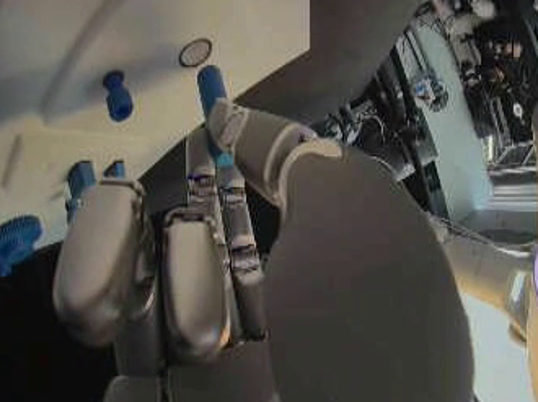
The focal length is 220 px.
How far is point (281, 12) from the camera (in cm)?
13.3
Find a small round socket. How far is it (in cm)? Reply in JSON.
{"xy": [193, 51], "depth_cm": 11.6}
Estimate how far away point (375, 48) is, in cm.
29.4
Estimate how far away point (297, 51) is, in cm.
19.9
